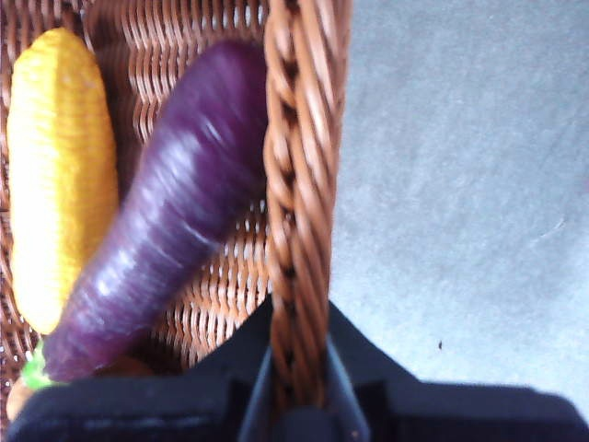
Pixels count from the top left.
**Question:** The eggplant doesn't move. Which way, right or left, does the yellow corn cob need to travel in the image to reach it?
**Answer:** right

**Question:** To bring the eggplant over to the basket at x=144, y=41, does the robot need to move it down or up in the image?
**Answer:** up

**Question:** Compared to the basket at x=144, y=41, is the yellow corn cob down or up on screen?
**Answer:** down

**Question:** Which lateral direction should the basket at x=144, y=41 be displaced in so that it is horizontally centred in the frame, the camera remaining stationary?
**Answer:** right

